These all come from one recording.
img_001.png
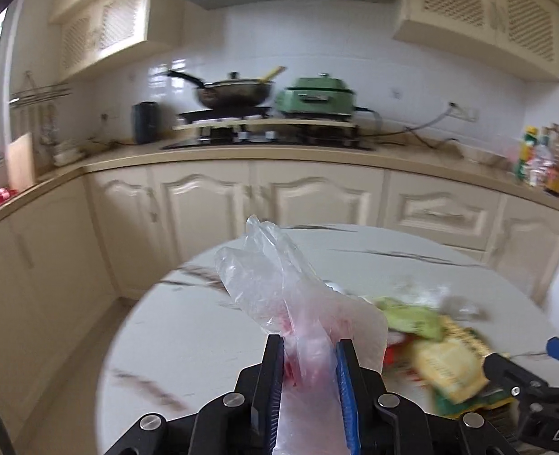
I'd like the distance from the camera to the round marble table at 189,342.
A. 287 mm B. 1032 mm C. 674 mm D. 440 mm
A

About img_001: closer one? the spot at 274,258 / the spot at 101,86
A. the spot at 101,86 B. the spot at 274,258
B

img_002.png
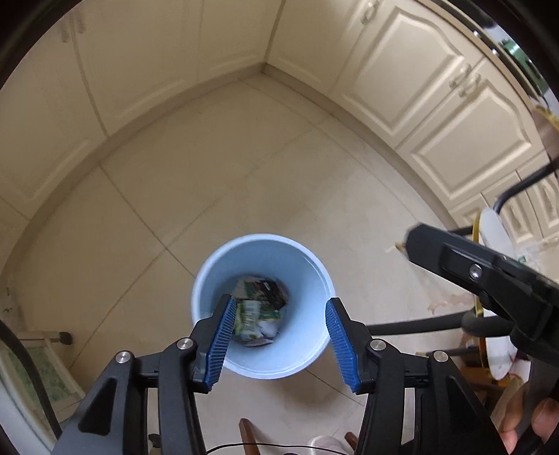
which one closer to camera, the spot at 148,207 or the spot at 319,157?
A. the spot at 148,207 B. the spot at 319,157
A

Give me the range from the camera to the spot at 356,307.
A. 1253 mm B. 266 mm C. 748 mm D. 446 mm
C

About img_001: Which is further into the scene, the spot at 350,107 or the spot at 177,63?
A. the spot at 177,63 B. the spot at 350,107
A

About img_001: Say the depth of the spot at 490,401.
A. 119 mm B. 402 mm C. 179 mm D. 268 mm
C

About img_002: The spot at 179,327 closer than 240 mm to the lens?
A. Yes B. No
B

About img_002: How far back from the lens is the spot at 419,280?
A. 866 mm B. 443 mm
A

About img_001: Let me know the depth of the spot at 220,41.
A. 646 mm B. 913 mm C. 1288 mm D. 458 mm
C

